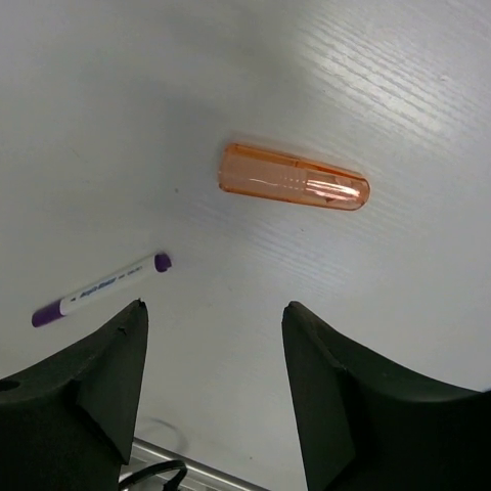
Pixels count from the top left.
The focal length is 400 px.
true length of the orange cylinder @ 294,176: 85 mm.
width of the orange cylinder @ 294,176: 26 mm.
